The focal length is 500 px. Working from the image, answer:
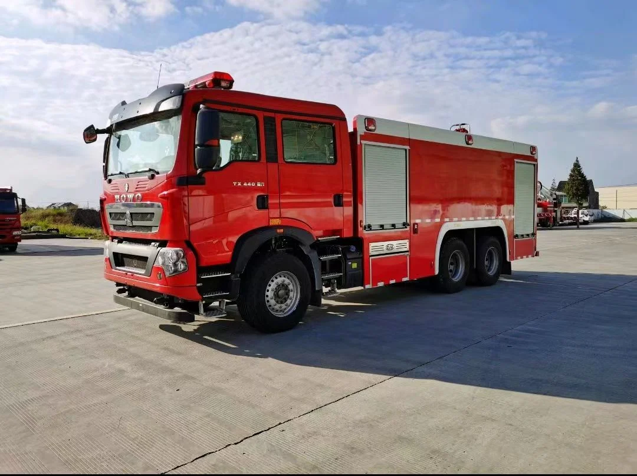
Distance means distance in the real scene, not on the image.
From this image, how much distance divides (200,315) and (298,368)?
1.50 m

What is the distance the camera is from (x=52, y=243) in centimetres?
2580

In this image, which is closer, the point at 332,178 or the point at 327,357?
the point at 327,357

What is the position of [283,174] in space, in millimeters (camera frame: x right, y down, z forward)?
(-441, -806, 6422)

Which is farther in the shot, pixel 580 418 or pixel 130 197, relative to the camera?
pixel 130 197

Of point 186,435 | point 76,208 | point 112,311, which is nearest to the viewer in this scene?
point 186,435

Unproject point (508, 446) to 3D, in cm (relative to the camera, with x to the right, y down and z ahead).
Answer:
(128, 141, 339)

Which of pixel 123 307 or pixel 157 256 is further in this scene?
pixel 123 307

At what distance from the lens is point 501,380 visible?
4.64 m

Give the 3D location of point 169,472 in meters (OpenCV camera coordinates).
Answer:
(-0.93, 1.46, 3.14)

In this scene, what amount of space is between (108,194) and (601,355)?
6.29m

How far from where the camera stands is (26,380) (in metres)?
4.88

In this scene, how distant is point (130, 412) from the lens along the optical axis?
160 inches

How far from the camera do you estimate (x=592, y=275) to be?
11.4 meters

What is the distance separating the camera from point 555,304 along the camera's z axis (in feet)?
26.7

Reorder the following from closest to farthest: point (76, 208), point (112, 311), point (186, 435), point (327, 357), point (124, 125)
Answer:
point (186, 435) → point (327, 357) → point (124, 125) → point (112, 311) → point (76, 208)

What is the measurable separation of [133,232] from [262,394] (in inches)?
118

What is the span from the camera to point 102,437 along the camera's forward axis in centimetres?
362

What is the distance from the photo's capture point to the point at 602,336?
612cm

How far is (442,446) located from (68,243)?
25808mm

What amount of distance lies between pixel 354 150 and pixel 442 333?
2.87 meters

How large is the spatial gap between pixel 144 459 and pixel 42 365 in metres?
2.69

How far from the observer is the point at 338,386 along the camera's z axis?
4.58 meters
